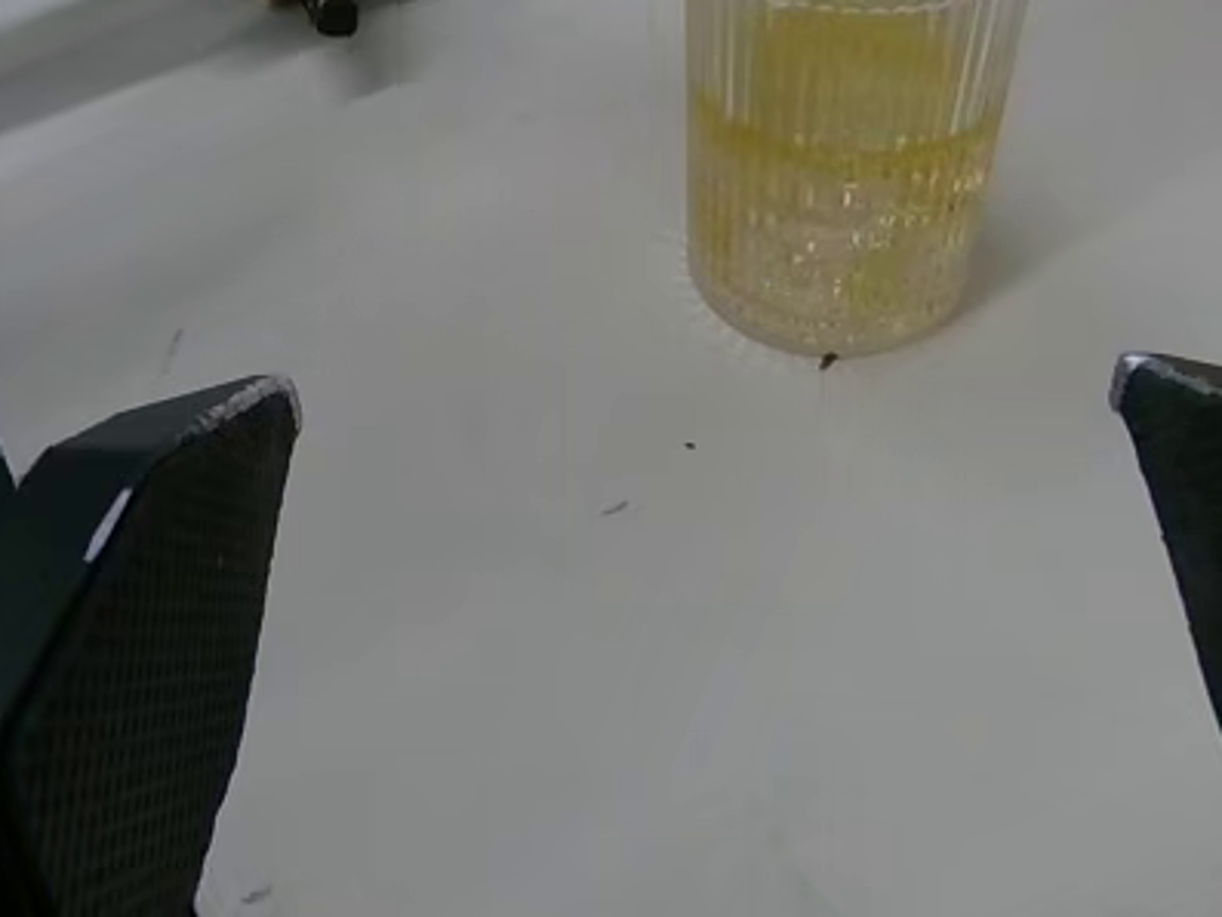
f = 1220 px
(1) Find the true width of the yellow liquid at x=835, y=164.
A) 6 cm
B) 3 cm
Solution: A)
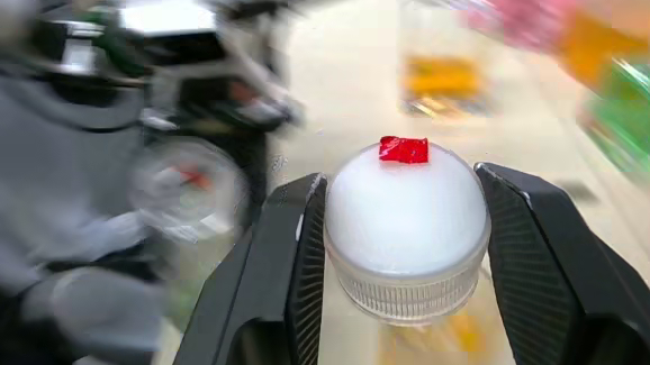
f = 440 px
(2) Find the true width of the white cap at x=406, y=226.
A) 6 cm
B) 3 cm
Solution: B)
